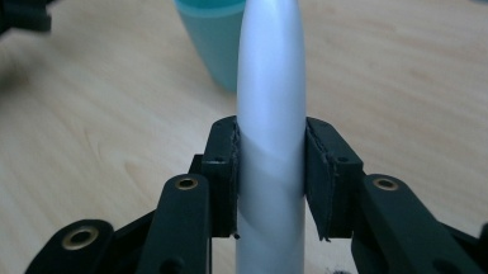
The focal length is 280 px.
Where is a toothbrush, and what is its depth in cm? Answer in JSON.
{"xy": [270, 103], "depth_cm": 9.1}
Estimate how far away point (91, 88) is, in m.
0.325
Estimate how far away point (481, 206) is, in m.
0.193
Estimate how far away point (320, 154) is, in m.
0.081
